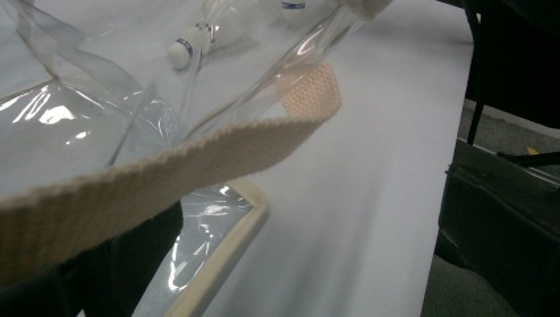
measured depth of pixel (428,206) ... 21.2 cm
3D dist pixel (268,211) to pixel (394,116) ... 16.5 cm
camera-to-pixel (349,260) distance ... 17.7 cm
true distance pixel (428,206) to pixel (9,91) ... 34.3 cm
pixel (9,91) z distance from camera ... 23.2 cm
pixel (239,299) camera depth ... 15.4 cm
